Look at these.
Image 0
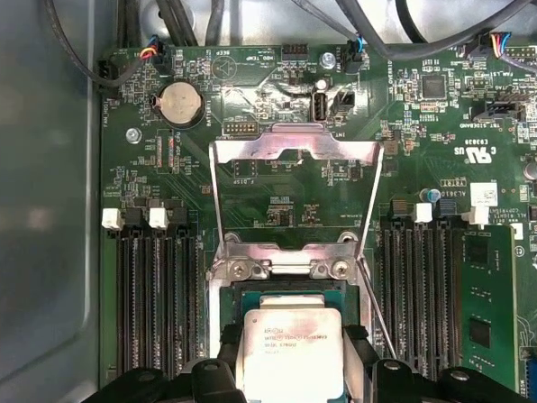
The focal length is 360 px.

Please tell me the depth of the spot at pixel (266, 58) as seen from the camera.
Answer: 174 mm.
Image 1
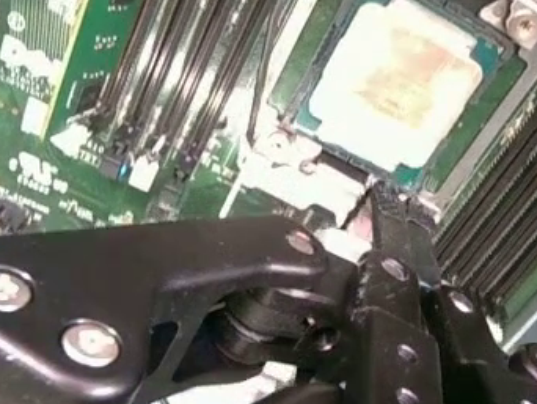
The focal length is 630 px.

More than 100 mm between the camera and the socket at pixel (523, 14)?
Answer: Yes.
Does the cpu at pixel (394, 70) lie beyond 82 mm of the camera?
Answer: Yes.
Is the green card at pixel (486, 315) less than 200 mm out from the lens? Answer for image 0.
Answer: Yes.
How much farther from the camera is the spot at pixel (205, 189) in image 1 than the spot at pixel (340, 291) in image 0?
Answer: 62 mm.
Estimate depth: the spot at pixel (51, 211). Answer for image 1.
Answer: 237 mm.
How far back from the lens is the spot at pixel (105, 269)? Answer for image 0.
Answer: 168 mm.
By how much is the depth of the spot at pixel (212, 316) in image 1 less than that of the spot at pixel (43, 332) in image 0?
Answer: 24 mm.
